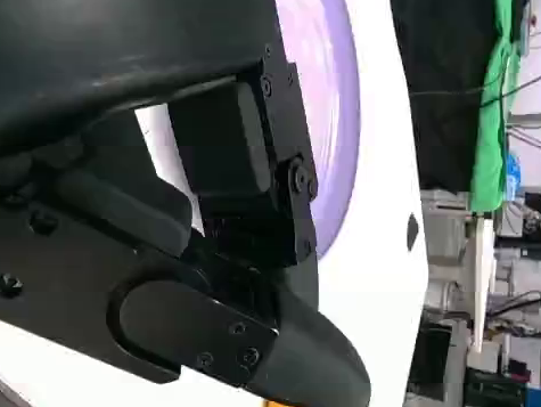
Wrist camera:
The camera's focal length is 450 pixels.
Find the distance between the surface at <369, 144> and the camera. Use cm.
Approximately 46.7 centimeters

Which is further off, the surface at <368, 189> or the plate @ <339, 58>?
The surface at <368, 189>

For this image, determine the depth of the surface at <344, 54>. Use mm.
Approximately 342 millimeters

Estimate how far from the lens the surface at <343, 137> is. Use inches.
Approximately 13.9 inches

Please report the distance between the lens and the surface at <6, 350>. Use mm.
Approximately 147 millimeters

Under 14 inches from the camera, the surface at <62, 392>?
Yes

